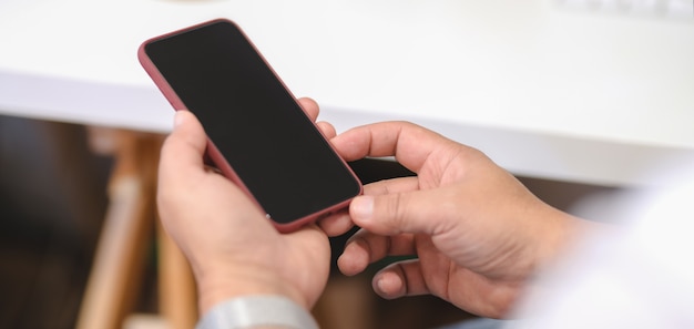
[request] How long would the smartphone located at x=251, y=123 be if I held it up to a ruler? I need it in centimetres. No need to be exact. Reply in plain English.
[reply] About 14 cm, I think.
[request] Okay, and how long is the red phone case located at x=213, y=147? I need it in centimetres. No need to be exact. Reply in plain English.
[reply] Estimated 14 cm.
[request] Tell me the width of the smartphone located at x=251, y=123 in the real world. I need it in centimetres. No need to be exact. Reply in plain English.
[reply] About 6 cm, judging by the image.
[request] How far from the red phone case located at x=213, y=147 is the smartphone located at x=251, y=123? I need it in centimetres. No need to be exact. Reply in plain English.
[reply] Straight line: 4 cm.
[request] the depth at the red phone case located at x=213, y=147? I need it in centimetres. No need to be exact. Reply in plain English.
[reply] Depth: 60 cm.
[request] Let me know the depth of the smartphone located at x=251, y=123. I need it in centimetres. No need to be exact. Reply in plain English.
[reply] 63 cm, roughly.
